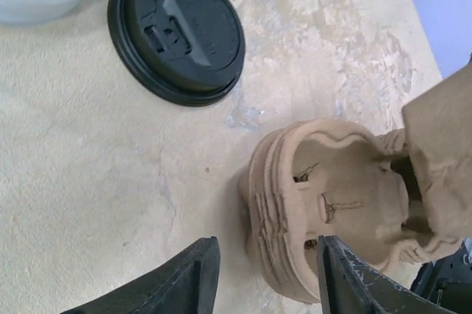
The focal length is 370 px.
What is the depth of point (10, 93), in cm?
16.9
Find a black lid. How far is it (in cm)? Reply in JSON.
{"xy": [174, 23], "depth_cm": 21.8}
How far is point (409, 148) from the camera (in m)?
0.155
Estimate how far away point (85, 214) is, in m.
0.185
